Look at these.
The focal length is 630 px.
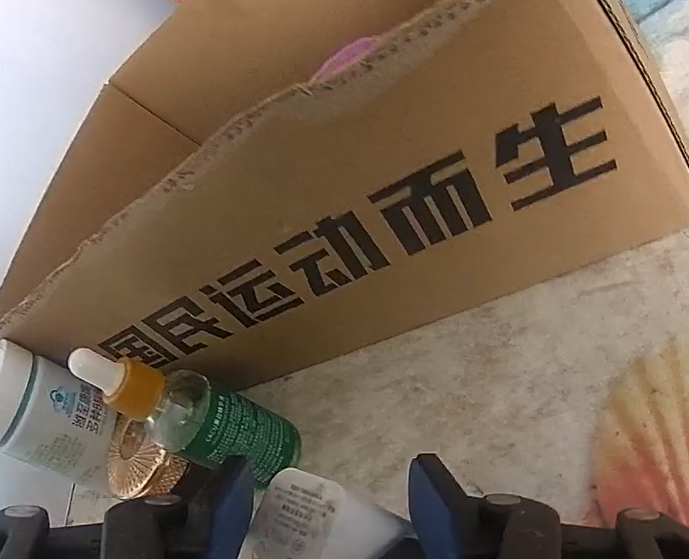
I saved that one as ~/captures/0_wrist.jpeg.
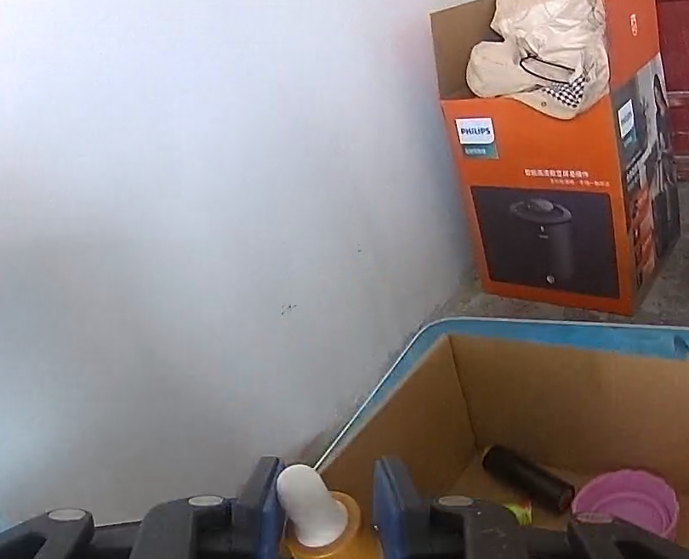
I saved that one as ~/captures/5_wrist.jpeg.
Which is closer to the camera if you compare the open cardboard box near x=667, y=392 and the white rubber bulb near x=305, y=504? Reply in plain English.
Measured from the camera, the closer of the open cardboard box near x=667, y=392 and the white rubber bulb near x=305, y=504 is the white rubber bulb.

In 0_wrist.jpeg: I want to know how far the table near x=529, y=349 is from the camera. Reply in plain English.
The table near x=529, y=349 lies at roughly 20.4 centimeters from the camera.

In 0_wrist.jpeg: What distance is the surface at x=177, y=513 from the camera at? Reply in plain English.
From the lens, the surface at x=177, y=513 is about 9.5 centimeters away.

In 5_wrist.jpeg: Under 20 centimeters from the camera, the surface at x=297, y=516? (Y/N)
Y.

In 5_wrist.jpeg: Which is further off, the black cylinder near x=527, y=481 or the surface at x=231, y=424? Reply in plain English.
Of the black cylinder near x=527, y=481 and the surface at x=231, y=424, the one sitting further away is the surface at x=231, y=424.

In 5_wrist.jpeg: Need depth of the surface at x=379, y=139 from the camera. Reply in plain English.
The estimated depth of the surface at x=379, y=139 from the camera is 144.9 centimeters.

